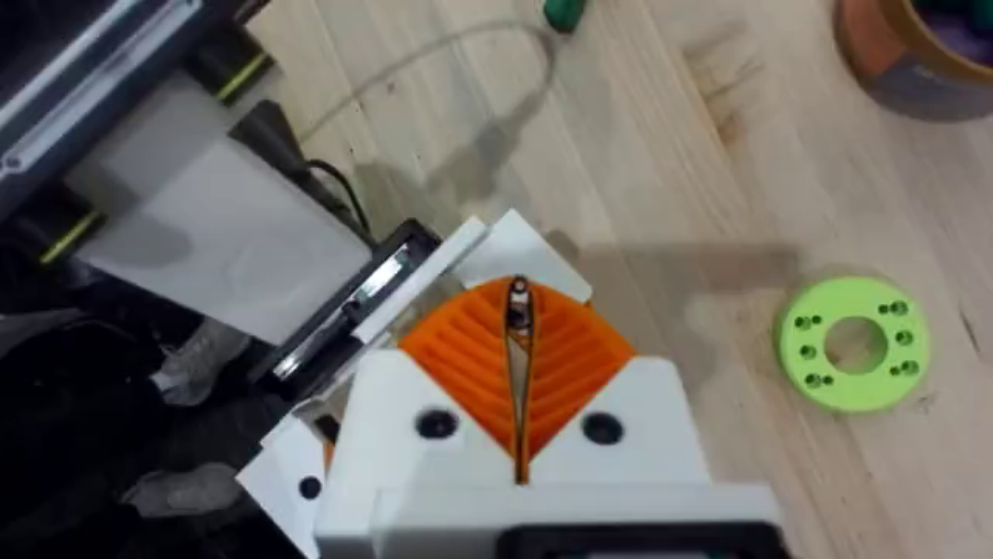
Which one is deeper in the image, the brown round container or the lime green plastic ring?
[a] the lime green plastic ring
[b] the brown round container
[a]
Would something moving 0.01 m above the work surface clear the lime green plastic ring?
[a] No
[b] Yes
[a]
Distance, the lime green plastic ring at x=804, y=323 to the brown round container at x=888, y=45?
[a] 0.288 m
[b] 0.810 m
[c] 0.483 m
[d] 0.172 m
[d]
